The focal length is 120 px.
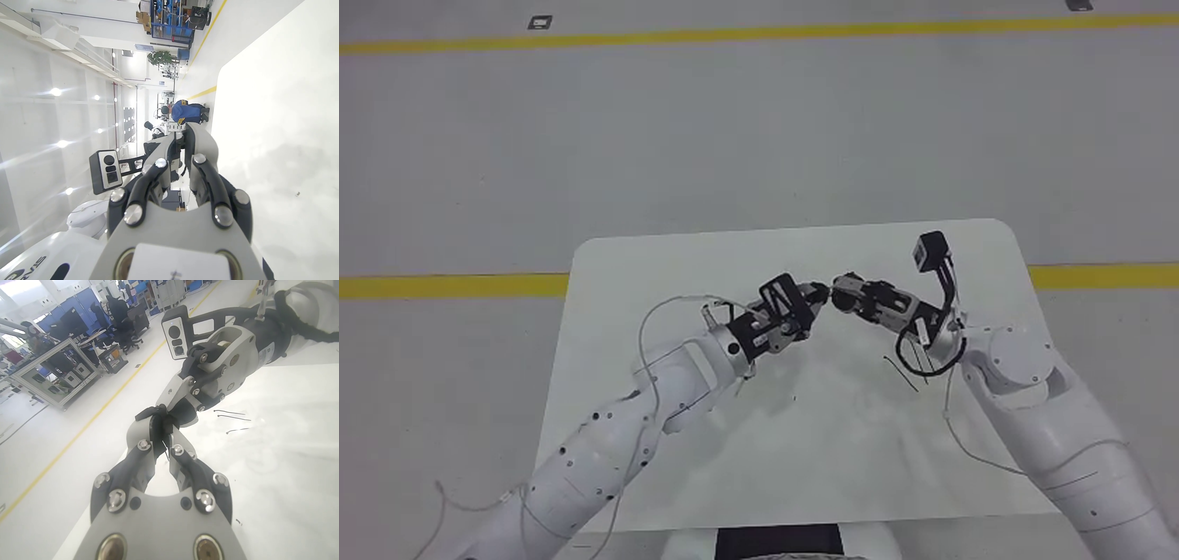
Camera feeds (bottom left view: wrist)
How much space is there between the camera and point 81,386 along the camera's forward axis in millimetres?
2663

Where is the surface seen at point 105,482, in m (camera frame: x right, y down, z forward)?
(-0.034, 0.038, 0.070)

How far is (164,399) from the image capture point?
14.2 cm

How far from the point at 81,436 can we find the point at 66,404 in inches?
58.06

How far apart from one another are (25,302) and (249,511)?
18.713 ft

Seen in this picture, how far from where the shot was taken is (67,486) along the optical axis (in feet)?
4.34

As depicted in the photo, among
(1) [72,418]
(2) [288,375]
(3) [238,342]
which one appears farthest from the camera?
(1) [72,418]

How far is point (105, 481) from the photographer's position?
0.233ft

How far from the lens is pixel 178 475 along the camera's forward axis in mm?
84

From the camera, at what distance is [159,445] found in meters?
0.12

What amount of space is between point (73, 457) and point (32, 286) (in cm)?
483.1

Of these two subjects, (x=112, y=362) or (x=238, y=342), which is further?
(x=112, y=362)

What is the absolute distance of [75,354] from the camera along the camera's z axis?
256.8 cm

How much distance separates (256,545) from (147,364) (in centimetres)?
259.2

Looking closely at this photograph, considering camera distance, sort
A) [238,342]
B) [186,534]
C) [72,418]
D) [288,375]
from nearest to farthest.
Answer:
[186,534], [238,342], [288,375], [72,418]

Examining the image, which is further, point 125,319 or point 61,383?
point 125,319

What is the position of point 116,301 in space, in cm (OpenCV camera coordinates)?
(-116.1, -296.4, 296.9)

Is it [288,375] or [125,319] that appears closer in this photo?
[288,375]

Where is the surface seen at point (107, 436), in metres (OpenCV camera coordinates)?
(-0.729, 0.227, 1.559)

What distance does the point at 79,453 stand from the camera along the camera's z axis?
5.191 feet

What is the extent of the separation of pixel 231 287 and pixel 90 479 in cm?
520.3

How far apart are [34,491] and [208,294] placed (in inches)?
234.80

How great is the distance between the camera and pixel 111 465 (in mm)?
1277
